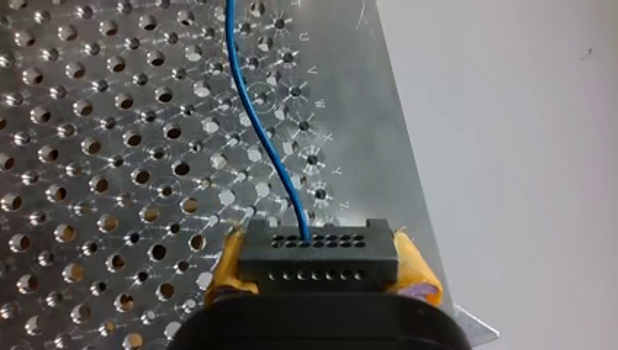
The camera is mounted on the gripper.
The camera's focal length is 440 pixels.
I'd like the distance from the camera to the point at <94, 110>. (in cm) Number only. 22.6
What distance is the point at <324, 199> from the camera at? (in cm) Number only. 24.6
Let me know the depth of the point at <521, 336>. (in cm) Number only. 27.9
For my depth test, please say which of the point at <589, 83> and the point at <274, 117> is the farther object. point at <589, 83>
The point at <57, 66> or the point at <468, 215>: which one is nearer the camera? point at <57, 66>
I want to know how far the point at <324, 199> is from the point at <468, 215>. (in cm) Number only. 9.7
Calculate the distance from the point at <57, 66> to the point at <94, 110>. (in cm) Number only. 2.8
